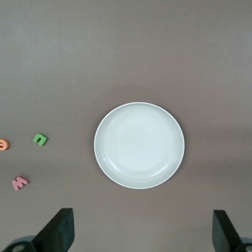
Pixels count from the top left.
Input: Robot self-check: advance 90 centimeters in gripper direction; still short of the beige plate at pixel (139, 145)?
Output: nope
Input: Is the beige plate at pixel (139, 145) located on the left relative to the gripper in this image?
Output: yep
